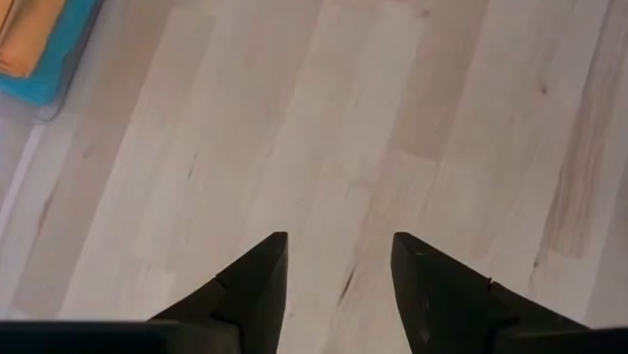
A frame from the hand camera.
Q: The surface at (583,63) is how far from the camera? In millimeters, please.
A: 316 mm
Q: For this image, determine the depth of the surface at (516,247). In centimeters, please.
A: 30.0 cm
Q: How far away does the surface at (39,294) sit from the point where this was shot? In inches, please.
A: 13.0 in
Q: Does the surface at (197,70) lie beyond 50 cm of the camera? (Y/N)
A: N
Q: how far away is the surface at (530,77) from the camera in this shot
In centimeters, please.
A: 31.8 cm
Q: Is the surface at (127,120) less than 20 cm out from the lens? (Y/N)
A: N
